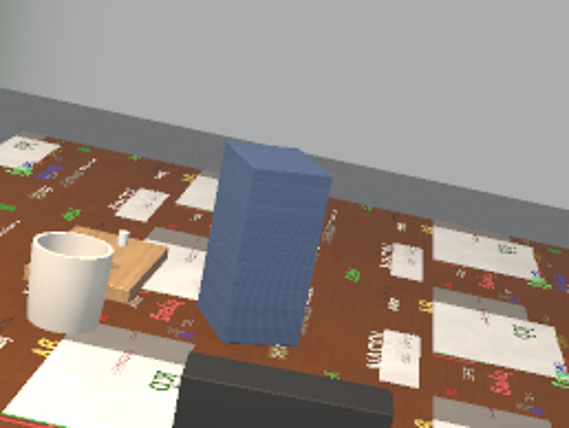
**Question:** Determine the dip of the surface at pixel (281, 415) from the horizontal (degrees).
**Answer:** 90

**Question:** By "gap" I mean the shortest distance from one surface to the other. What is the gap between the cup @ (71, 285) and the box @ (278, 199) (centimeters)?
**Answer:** 9.4

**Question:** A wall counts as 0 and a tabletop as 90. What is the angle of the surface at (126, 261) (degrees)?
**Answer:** 89

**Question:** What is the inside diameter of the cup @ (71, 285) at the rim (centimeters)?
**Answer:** 5.6

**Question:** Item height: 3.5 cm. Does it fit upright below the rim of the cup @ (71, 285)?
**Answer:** yes

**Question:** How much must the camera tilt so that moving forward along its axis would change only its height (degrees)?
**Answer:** 75

